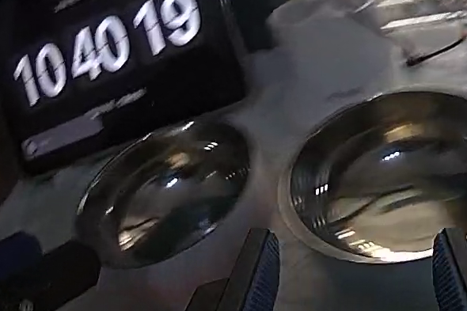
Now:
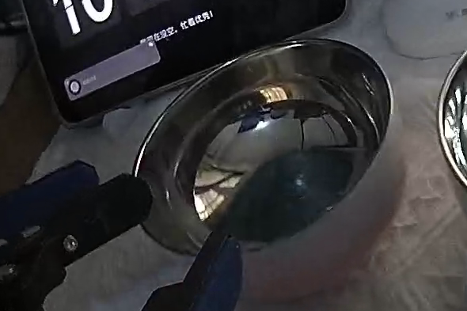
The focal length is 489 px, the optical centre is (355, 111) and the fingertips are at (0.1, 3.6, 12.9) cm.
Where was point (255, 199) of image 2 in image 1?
[167, 235]
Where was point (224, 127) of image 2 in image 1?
[143, 184]
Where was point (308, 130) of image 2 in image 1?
[207, 185]
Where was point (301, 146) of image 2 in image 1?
[201, 197]
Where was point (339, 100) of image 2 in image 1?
[229, 165]
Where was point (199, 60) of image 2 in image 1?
[131, 131]
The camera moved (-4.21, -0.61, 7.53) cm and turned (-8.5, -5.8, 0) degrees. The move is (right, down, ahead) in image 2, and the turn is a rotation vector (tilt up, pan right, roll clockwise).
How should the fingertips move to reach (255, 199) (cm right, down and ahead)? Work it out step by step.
In image 1: (167, 235)
Lens distortion: too large to triangulate
Depth by eye ~ 21.0 cm
Right of the camera ~ -4.4 cm
Down from the camera ~ 3.9 cm
Offset = (right, down, depth) - fingertips = (-4.4, 3.9, 21.0) - (0.1, 3.6, 12.9) = (-4.5, 0.3, 8.1) cm
Between the fingers? no
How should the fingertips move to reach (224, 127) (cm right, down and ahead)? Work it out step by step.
In image 1: (143, 184)
Lens distortion: too large to triangulate
Depth by eye ~ 22.9 cm
Right of the camera ~ -6.3 cm
Down from the camera ~ 0.8 cm
Offset = (right, down, depth) - fingertips = (-6.3, 0.8, 22.9) - (0.1, 3.6, 12.9) = (-6.4, -2.8, 10.0) cm
Between the fingers? no
